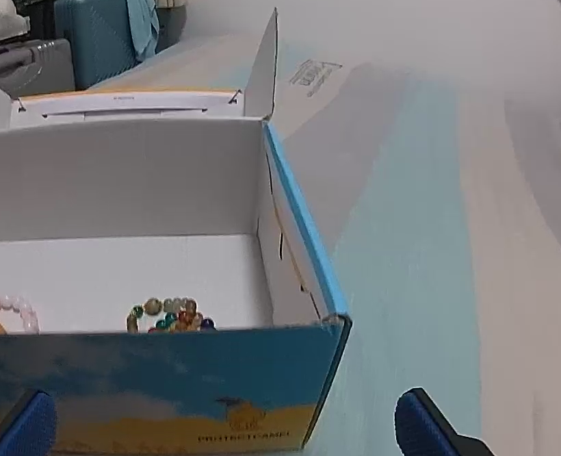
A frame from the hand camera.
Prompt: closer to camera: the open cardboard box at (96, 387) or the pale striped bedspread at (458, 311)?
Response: That would be the open cardboard box.

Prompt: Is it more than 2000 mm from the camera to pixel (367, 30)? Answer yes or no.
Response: no

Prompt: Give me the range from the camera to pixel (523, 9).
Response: It's 1009 mm away.

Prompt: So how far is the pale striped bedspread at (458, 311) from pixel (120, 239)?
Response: Estimated: 324 mm.

